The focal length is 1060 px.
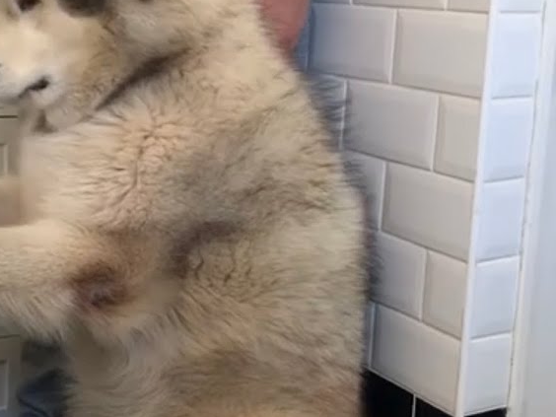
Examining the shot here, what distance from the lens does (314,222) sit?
59.5 inches

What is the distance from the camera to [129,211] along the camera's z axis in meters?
1.38

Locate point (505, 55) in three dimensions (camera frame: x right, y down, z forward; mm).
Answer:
(330, -223, 1612)

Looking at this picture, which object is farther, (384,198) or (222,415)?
(384,198)

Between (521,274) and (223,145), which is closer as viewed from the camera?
(223,145)

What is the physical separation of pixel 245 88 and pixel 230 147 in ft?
0.31

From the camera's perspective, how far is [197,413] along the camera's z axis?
147cm

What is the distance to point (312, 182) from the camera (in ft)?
4.97

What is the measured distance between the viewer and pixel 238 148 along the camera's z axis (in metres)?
1.45

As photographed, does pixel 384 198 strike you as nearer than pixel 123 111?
No

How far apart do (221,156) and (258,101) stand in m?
0.10

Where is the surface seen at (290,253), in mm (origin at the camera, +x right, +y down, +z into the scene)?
(16, 63, 1480)

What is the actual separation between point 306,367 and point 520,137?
49 centimetres

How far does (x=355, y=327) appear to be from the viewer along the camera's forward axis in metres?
1.57

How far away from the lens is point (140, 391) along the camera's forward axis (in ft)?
4.96

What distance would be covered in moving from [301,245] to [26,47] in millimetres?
469

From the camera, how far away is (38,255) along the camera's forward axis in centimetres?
132

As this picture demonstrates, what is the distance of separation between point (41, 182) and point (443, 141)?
2.06 ft

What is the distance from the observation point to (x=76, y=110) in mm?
1460

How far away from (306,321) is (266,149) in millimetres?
248

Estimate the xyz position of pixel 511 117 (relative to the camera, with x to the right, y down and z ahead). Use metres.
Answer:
(0.35, -0.14, 1.65)
